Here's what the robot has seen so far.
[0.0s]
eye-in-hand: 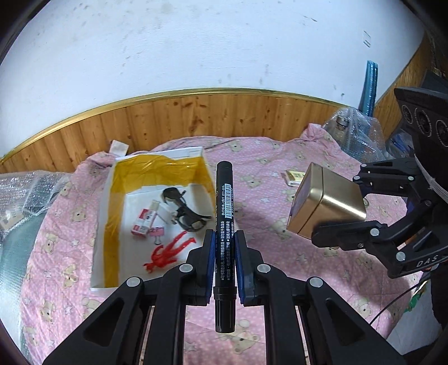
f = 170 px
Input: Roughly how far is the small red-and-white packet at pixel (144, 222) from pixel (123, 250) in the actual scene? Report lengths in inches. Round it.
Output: 3 inches
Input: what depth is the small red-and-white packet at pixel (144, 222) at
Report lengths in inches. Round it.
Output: 14 inches
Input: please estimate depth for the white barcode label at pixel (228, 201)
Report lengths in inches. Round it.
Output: 5 inches
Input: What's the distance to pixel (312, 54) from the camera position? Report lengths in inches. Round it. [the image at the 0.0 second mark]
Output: 19 inches
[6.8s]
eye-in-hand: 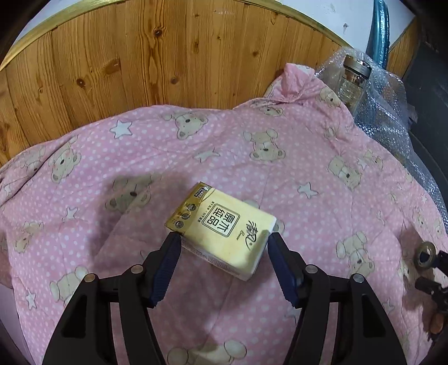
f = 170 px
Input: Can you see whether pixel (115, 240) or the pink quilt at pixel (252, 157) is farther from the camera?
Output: the pink quilt at pixel (252, 157)
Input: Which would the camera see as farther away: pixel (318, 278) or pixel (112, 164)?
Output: pixel (112, 164)
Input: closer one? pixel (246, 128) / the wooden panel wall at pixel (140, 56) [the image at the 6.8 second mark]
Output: the wooden panel wall at pixel (140, 56)
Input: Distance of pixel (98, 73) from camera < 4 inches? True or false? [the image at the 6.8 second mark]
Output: false
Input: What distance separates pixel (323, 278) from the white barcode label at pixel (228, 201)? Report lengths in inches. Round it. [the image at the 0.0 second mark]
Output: 12 inches
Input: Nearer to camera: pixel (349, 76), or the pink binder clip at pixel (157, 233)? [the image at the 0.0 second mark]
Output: the pink binder clip at pixel (157, 233)
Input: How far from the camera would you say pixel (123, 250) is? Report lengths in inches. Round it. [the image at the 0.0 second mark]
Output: 12 inches
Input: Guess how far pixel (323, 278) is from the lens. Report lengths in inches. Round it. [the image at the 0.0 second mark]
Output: 11 inches
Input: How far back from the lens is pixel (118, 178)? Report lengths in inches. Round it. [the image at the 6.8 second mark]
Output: 7 inches
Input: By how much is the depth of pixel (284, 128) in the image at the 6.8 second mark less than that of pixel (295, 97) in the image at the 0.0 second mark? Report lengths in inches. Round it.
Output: 13 inches
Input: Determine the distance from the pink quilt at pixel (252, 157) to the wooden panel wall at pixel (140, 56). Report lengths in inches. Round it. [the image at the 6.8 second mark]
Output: 8 inches
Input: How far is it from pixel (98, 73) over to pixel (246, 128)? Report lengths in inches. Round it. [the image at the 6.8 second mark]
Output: 9 inches
